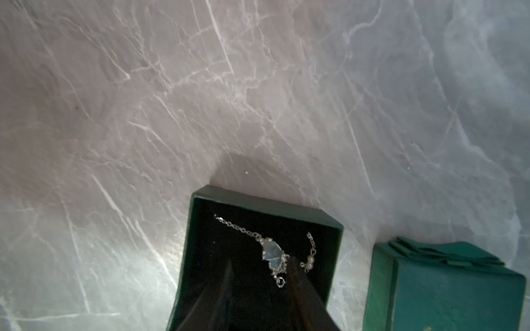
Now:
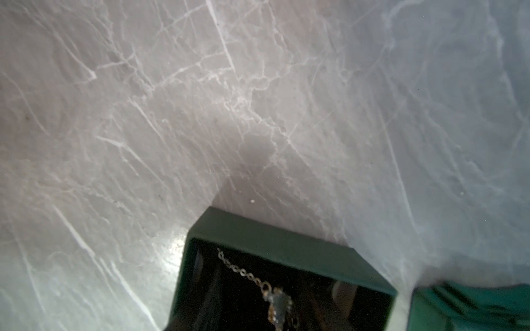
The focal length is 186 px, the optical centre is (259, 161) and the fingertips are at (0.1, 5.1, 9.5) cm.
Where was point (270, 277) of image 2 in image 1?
[259, 230]
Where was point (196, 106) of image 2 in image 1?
[204, 100]
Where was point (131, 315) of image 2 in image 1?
[149, 264]
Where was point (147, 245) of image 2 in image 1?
[164, 207]
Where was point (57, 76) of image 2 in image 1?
[100, 77]
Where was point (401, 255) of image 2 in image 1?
[363, 216]
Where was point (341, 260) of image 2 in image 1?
[308, 212]
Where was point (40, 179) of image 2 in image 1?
[84, 154]
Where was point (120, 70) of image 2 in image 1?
[148, 73]
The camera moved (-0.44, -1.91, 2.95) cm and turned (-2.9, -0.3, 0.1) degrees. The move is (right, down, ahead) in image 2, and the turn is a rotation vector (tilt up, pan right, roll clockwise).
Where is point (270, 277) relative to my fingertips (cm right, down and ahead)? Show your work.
Same point in image 1: (259, 230)
Lens distortion: small
Without the rotation = (259, 230) rotated by (2.9, 0.3, -0.1) degrees = (260, 219)
Disparity in y = 219 - 277 = -58 px
Pixels from centre = 219 - 161 = 58 px
Depth = (focal length * move down - pixels from centre * move ahead) / disparity = (186 * (-1.91) - 58 * 2.95) / (-58) = (-355.26 - 171.1) / (-58) = -526.36 / (-58) = 9.1 cm
Right of the camera ≈ 0.5 cm
Down from the camera ≈ 5.3 cm
From the fingertips = (right, down, depth) - fingertips = (0.5, 5.3, 9.1) - (0.1, 5.1, 9.5) = (0.4, 0.2, -0.4) cm
Would closing now pinch that exact spot? yes
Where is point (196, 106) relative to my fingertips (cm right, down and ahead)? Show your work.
Same point in image 1: (204, 100)
Lens distortion: small
Without the rotation = (204, 100) rotated by (2.9, 0.3, -0.1) degrees = (204, 90)
Disparity in y = 90 - 106 = -16 px
Pixels from centre = 90 - 161 = -71 px
Depth = (focal length * move down - pixels from centre * move ahead) / disparity = (186 * (-1.91) - (-71) * 2.95) / (-16) = (-355.26 - (-209.45)) / (-16) = -145.81 / (-16) = 9.1 cm
Right of the camera ≈ -3.1 cm
Down from the camera ≈ -2.5 cm
From the fingertips = (right, down, depth) - fingertips = (-3.1, -2.5, 9.1) - (0.1, 5.1, 9.5) = (-3.2, -7.6, -0.4) cm
Would closing now pinch that exact spot? no
